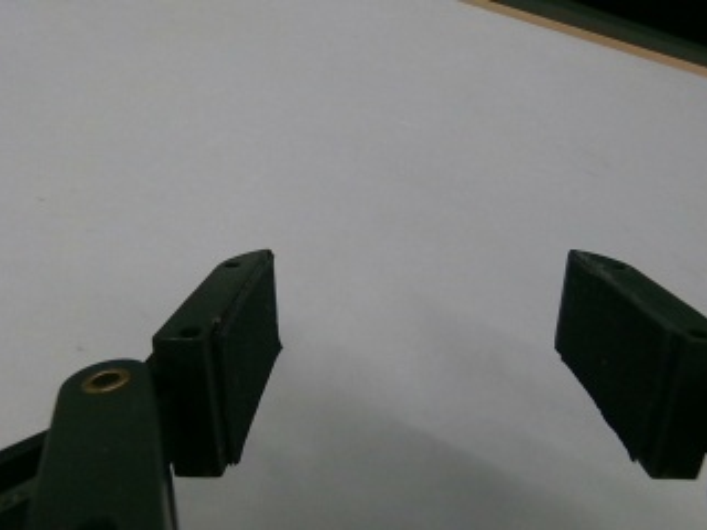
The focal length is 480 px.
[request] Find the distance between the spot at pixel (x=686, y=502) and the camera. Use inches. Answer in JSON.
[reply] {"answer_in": 4.6}
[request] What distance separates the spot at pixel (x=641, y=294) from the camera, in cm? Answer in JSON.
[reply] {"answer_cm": 7.6}
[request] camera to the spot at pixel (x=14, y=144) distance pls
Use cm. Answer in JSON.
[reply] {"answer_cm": 17.4}
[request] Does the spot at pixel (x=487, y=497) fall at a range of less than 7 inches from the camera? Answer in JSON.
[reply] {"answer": true}
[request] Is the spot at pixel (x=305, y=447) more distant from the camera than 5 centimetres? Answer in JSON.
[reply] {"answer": true}
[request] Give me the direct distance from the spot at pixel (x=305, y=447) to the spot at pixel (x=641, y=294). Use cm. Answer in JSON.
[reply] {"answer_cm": 8.0}
